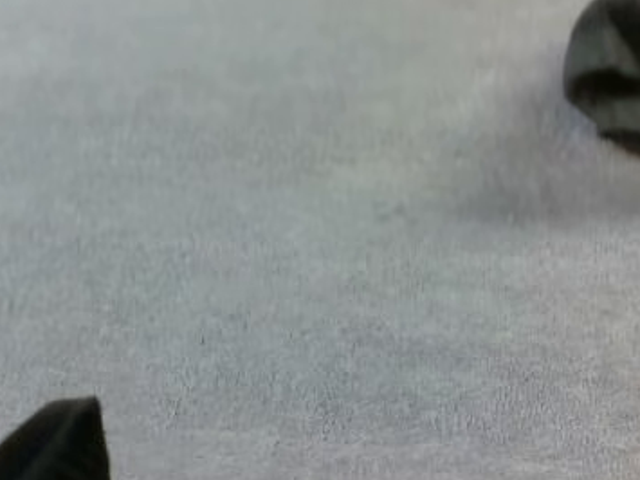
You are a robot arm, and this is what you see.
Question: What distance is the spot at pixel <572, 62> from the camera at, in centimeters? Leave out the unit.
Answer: 47.6

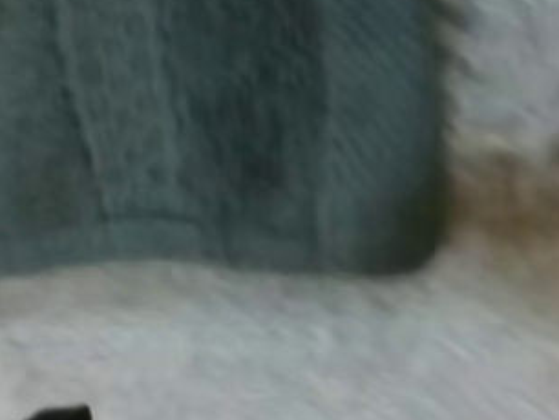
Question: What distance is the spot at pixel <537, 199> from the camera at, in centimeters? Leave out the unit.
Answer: 15.4

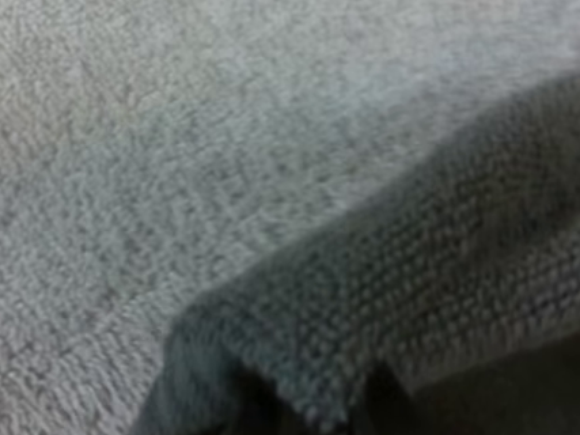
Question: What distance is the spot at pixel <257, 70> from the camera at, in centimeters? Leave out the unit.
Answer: 22.2

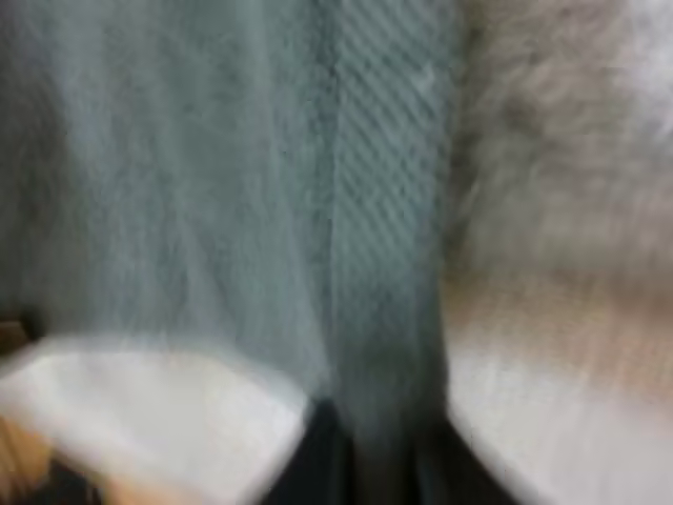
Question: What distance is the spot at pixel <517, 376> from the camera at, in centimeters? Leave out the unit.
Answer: 15.1

